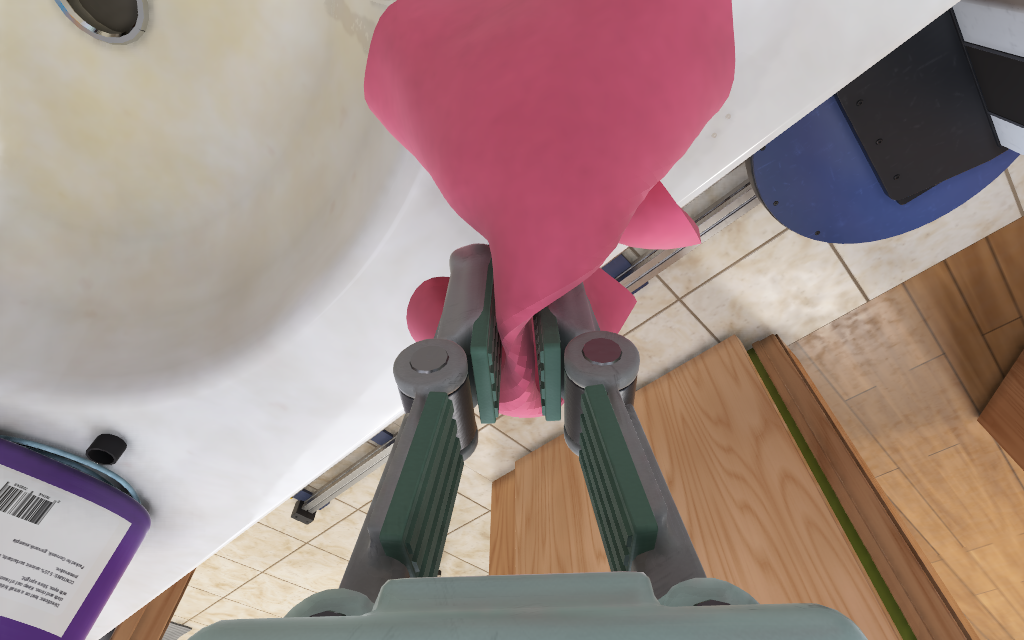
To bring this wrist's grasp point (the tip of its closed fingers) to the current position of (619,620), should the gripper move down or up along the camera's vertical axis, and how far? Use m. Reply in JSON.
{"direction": "down", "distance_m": 0.033}

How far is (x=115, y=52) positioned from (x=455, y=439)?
1.204ft

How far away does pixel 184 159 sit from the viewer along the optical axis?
0.345 m

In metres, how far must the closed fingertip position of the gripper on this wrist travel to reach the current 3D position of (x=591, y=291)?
0.066

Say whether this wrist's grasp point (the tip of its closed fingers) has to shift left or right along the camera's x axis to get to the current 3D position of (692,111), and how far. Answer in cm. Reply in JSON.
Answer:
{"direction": "right", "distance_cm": 3.8}

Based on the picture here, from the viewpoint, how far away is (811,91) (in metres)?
0.213

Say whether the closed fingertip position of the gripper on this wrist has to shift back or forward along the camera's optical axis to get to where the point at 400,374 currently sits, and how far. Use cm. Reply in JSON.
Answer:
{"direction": "back", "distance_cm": 3.6}

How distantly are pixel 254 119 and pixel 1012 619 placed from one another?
11.903ft

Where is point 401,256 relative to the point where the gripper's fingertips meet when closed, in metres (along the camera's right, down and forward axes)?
(-0.058, -0.030, 0.128)

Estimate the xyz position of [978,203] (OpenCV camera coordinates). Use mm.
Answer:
(1009, -252, 1109)

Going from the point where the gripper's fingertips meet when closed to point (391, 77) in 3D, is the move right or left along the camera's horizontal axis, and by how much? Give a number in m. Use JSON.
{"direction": "left", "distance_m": 0.036}

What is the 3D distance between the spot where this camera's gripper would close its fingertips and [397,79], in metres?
0.073

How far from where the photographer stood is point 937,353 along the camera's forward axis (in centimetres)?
137.8

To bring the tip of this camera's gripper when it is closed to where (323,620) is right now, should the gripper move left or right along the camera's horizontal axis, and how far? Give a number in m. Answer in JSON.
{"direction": "left", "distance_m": 0.021}

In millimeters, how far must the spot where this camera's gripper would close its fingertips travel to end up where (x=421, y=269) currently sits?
144

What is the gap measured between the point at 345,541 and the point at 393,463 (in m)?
2.154

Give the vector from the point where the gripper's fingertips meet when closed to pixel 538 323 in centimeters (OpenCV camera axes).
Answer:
(0.5, 0.4, -2.1)

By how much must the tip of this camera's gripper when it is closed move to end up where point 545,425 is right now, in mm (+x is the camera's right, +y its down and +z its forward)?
(100, 323, 1421)

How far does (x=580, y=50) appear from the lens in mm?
110

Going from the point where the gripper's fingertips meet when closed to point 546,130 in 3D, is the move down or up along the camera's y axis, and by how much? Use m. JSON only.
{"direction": "up", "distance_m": 0.036}
